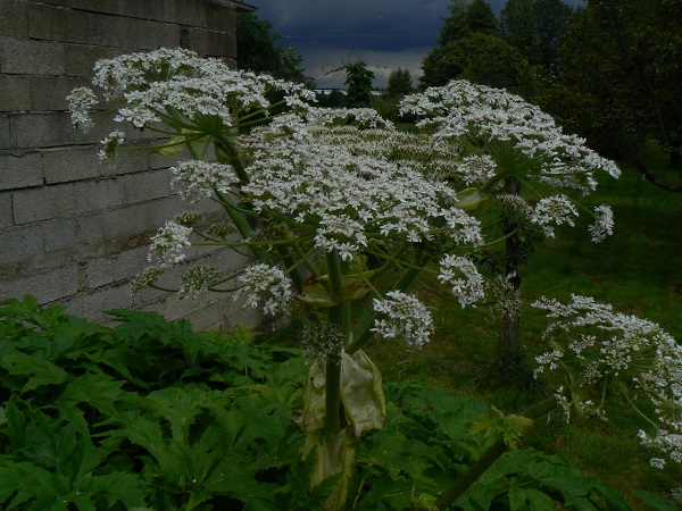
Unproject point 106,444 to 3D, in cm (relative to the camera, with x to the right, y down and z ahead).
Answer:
(-100, 81, 269)

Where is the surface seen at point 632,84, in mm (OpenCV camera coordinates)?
(5409, -3174, 11695)

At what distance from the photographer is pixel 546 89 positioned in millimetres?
12898

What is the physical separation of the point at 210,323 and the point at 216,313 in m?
0.13

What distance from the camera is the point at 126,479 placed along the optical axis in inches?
90.6

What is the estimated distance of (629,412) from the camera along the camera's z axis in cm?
660

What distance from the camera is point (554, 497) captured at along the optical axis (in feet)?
10.0

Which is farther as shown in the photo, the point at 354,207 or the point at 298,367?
the point at 298,367

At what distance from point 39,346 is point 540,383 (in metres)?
5.32

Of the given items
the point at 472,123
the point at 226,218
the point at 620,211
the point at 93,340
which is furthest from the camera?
the point at 620,211

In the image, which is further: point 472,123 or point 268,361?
point 268,361

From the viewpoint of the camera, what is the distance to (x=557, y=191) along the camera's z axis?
2.45 meters

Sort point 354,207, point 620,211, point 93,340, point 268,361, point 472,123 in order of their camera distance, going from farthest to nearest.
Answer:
1. point 620,211
2. point 268,361
3. point 93,340
4. point 472,123
5. point 354,207

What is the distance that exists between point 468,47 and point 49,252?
2709 cm

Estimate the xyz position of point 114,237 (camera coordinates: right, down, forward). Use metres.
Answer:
(-2.07, -0.16, 5.75)

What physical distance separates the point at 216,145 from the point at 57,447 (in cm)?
136

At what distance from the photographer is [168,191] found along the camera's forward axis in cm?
639

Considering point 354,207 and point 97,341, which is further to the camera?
point 97,341

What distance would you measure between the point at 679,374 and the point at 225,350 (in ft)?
7.64

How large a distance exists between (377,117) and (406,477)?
5.76ft

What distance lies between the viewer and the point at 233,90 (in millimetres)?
2320

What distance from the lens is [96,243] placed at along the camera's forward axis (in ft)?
18.2

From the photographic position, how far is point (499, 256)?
815cm
